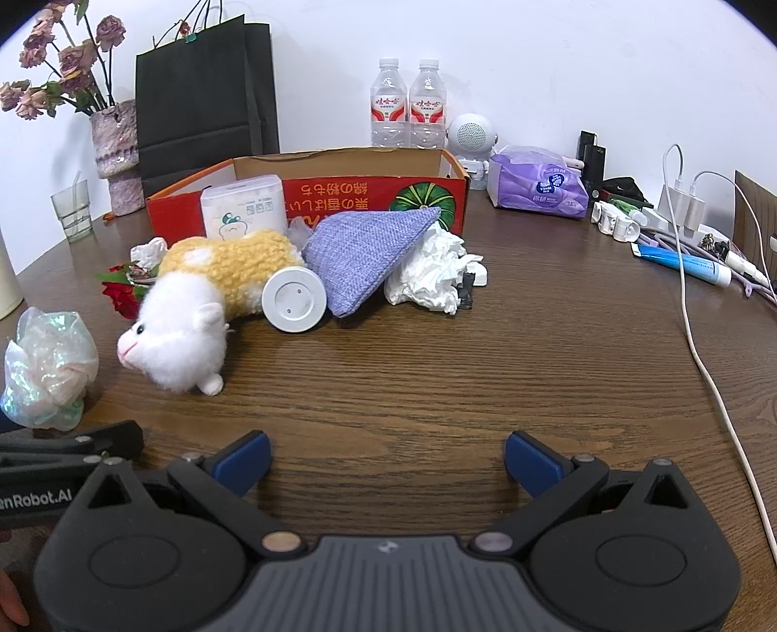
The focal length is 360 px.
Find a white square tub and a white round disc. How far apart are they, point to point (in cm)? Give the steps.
White square tub: at (243, 204), depth ≈ 23.5 cm
White round disc: at (294, 299), depth ≈ 21.5 cm
Gap in the image plane ≈ 9.0 cm
Depth gap = 23.5 - 21.5 = 2.0 cm
Distance = √(gap in the image plane² + depth gap²) = √(9.0² + 2.0²) = 9.2 cm
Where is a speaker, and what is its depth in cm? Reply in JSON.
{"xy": [469, 136], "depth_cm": 50.1}
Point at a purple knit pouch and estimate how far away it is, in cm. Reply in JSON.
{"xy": [364, 253], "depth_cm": 21.9}
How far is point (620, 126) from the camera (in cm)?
49.5
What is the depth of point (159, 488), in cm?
7.1
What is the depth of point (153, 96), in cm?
41.4
